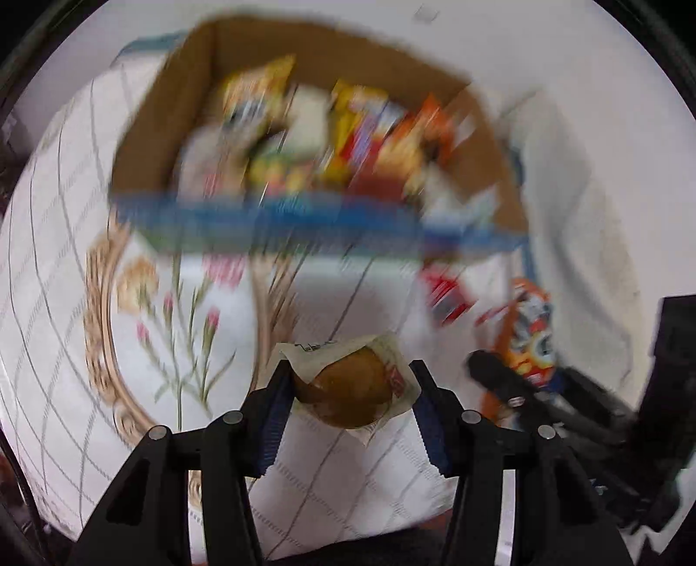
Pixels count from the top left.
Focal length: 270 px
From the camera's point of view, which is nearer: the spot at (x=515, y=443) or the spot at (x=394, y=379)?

The spot at (x=515, y=443), it seems.

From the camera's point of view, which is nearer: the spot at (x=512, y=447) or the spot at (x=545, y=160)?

The spot at (x=512, y=447), it seems.

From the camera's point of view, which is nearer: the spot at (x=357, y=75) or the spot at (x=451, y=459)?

The spot at (x=451, y=459), it seems.

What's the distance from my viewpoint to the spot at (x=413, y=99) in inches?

About 12.3 in.

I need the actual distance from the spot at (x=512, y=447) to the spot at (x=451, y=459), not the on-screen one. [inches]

Somewhere around 0.8 in.

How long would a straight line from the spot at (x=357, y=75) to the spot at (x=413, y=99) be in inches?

About 3.7 in.

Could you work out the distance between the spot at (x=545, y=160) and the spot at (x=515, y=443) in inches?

Best guess: 54.6 in.

